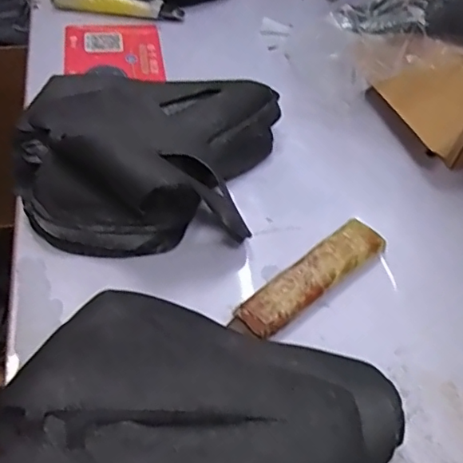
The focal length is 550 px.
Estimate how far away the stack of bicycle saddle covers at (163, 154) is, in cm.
51.3
